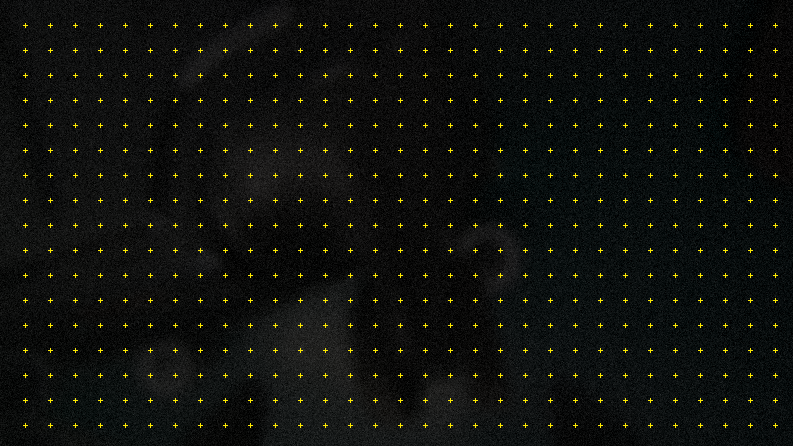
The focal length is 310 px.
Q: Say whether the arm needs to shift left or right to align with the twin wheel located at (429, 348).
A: right
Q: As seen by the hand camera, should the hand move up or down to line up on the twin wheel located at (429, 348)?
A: up
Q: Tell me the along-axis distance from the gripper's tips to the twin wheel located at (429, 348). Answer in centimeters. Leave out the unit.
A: 0.8
